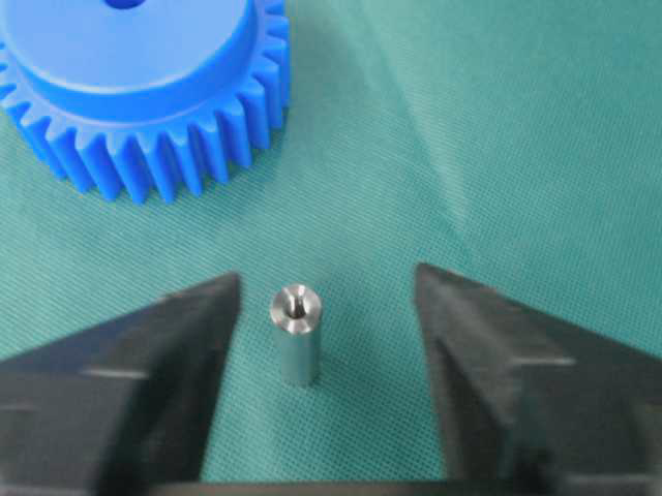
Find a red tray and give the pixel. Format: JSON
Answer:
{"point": null}
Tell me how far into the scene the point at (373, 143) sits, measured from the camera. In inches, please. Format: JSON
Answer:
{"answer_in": 8.4}
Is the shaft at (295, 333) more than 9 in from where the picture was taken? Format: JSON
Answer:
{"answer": false}
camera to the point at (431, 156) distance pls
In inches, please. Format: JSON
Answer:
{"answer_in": 8.3}
